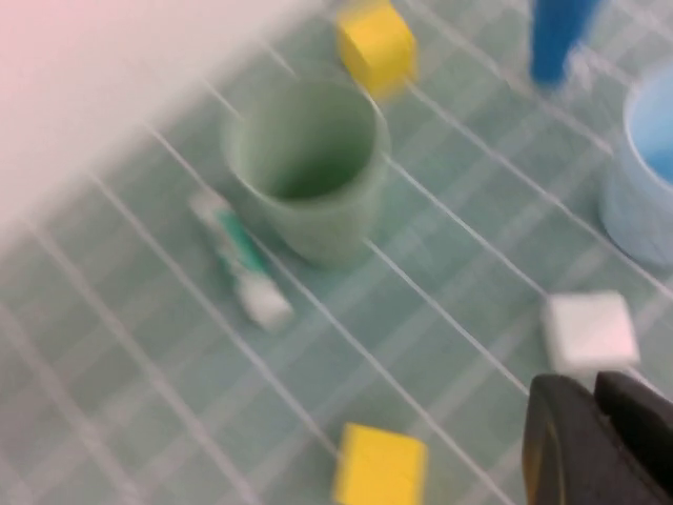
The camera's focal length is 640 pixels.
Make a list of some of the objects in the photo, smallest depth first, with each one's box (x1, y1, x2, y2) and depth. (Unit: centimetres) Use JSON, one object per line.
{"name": "yellow block", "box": [333, 424, 427, 505], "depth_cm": 30.3}
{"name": "light blue cup", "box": [600, 63, 673, 266], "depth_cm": 32.3}
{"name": "white block", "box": [543, 291, 639, 375], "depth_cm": 32.8}
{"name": "white and green marker", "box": [190, 189, 292, 330], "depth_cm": 36.6}
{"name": "blue object", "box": [531, 0, 603, 87], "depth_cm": 36.9}
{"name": "green cup", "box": [225, 79, 389, 266], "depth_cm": 37.1}
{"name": "yellow block", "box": [338, 1, 415, 97], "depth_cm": 41.8}

